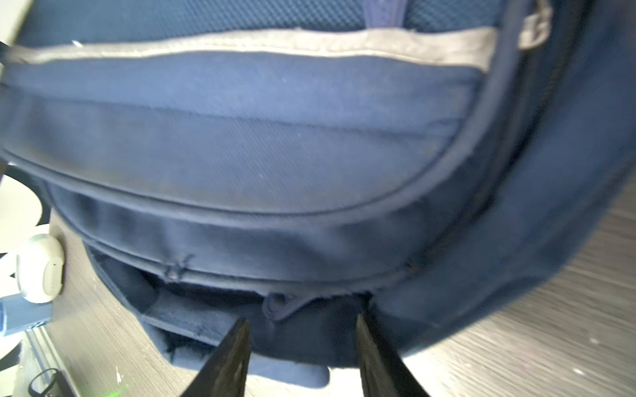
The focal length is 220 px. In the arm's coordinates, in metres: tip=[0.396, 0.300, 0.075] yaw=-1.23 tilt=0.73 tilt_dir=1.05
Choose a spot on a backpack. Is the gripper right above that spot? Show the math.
Backpack: pixel (294, 164)
Where the gripper would land: (354, 289)
Offset right in the image ≈ 0.009 m (measured in the arm's xy plane; from this camera angle, the point appears left of the landing spot)
Offset up in the image ≈ 0.058 m
Image right, in the arm's axes = (cos(yaw), sin(yaw)) = (cos(-1.23), sin(-1.23)) = (0.334, -0.942)
Image up, in the arm's axes = (-sin(yaw), cos(yaw)) = (0.942, 0.334)
Move = offset right * image right + offset up * image up = 0.009 * (0.334, -0.942) + 0.058 * (0.942, 0.334) = (0.058, 0.011) m
Goal = tip + move = (0.396, 0.300) + (0.058, 0.011) = (0.454, 0.311) m
Length of the move = sqrt(0.058^2 + 0.011^2) = 0.059 m
Lined up (within 0.02 m)? 0.059 >= 0.02, so no
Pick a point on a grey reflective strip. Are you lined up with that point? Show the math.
Grey reflective strip: pixel (464, 47)
Where the gripper would land: (354, 289)
Offset right in the image ≈ 0.054 m
Offset up in the image ≈ 0.082 m
Image right, in the arm's axes = (cos(yaw), sin(yaw)) = (cos(-1.23), sin(-1.23)) = (0.334, -0.942)
Image up, in the arm's axes = (-sin(yaw), cos(yaw)) = (0.942, 0.334)
Move = offset right * image right + offset up * image up = 0.054 * (0.334, -0.942) + 0.082 * (0.942, 0.334) = (0.095, -0.023) m
Goal = tip + move = (0.396, 0.300) + (0.095, -0.023) = (0.491, 0.277) m
Length of the move = sqrt(0.095^2 + (-0.023)^2) = 0.098 m
Lined up (within 0.02 m)? 0.098 >= 0.02, so no
